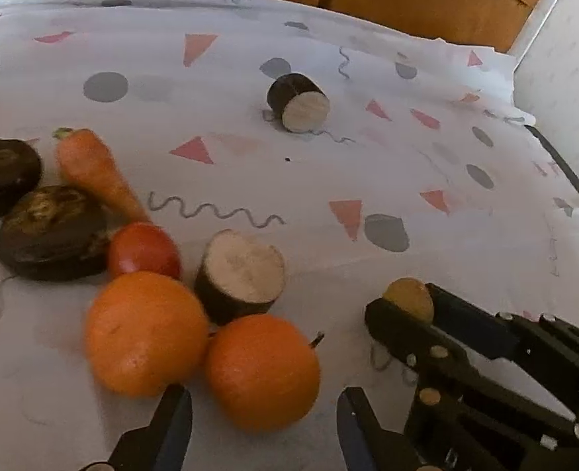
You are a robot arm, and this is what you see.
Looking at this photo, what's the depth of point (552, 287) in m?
Roughly 0.263 m.
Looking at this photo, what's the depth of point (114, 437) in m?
Roughly 0.109 m.
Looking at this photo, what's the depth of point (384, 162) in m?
Roughly 0.282 m.
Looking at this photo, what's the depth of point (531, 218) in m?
Roughly 0.321 m.
